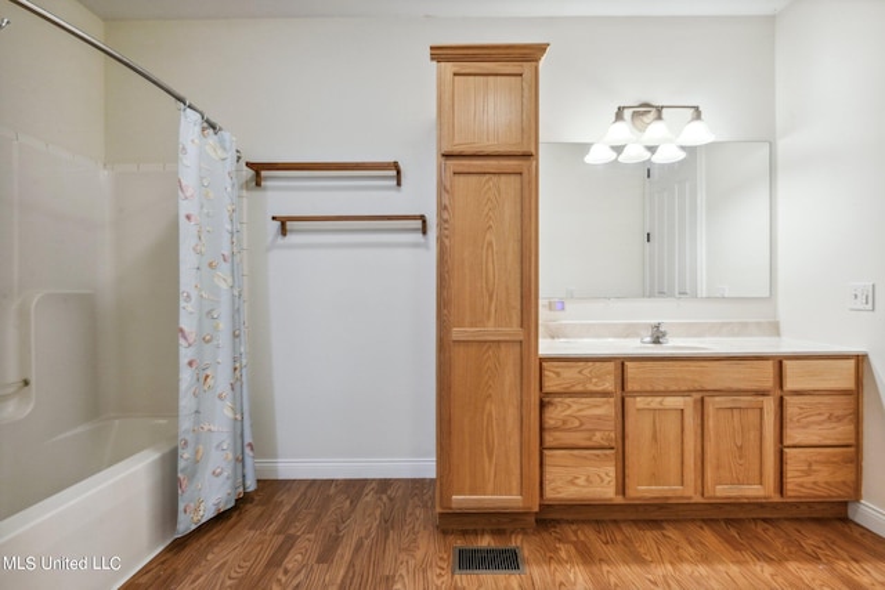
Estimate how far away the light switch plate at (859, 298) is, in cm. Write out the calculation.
Edges: (861, 282), (861, 311)
Physical size ≈ 13.2 cm
Size in pixels = 311 - 282 = 29 px
Focal length ≈ 440 px
Distance from the camera = focal length · physical size / size in pixels = 440 · 13.2 / 29 = 200.3 cm
